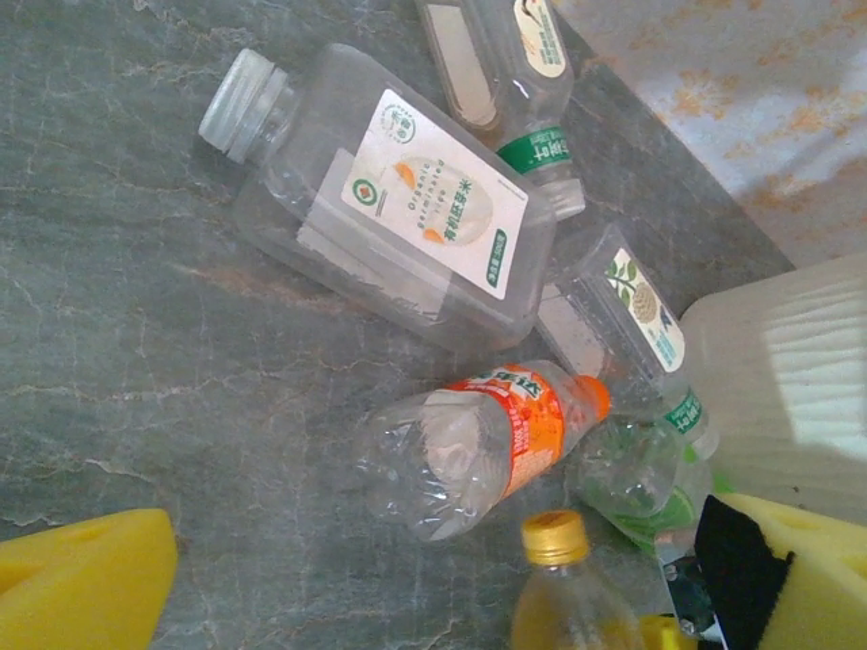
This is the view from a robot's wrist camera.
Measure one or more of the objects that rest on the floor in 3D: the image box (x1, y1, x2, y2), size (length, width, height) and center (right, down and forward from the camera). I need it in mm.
clear plastic bottle: [358, 360, 610, 540], [149, 54, 60], [34, 46, 260] mm
clear plastic bottle: [199, 45, 555, 352], [157, 84, 53], [-24, -54, 242] mm

